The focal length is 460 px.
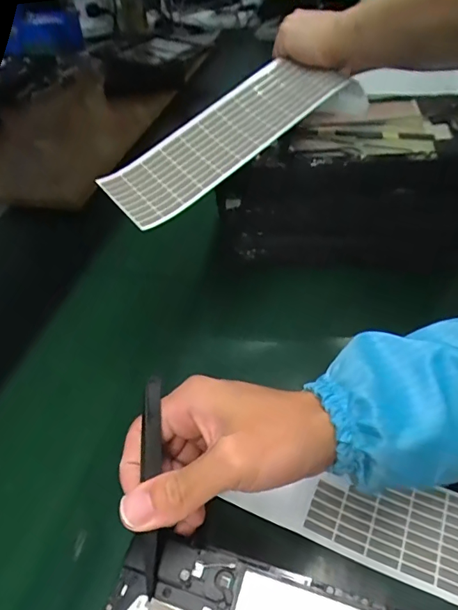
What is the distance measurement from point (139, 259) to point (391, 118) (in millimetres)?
325

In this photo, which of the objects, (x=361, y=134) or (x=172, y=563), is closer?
(x=172, y=563)

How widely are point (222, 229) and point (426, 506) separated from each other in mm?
312

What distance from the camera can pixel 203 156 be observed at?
405 millimetres

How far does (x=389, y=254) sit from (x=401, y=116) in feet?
0.475

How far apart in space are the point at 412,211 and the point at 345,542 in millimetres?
297

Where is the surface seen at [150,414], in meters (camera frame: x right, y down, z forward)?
(-0.045, 0.063, 0.264)

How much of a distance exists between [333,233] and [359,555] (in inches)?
11.55

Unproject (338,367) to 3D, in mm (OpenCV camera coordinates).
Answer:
(64, 37, 269)

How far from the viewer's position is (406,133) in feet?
1.503

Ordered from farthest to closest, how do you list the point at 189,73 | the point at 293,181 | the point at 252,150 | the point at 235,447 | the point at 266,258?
the point at 189,73, the point at 266,258, the point at 293,181, the point at 252,150, the point at 235,447

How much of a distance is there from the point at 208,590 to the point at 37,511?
163mm

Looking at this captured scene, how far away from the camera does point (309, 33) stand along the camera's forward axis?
413 mm

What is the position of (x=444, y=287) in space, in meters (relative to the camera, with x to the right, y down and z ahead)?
(0.231, -0.019, 0.497)

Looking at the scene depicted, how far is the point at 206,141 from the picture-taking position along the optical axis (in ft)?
1.350

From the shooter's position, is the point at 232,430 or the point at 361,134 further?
the point at 361,134

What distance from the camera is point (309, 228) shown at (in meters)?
0.475

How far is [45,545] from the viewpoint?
323 millimetres

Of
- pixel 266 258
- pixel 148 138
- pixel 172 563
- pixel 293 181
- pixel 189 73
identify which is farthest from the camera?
pixel 189 73

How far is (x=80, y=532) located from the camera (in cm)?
32.6

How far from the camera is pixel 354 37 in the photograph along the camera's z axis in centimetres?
36.1

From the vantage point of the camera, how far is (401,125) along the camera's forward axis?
0.465 m

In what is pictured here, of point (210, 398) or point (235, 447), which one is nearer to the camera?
point (235, 447)
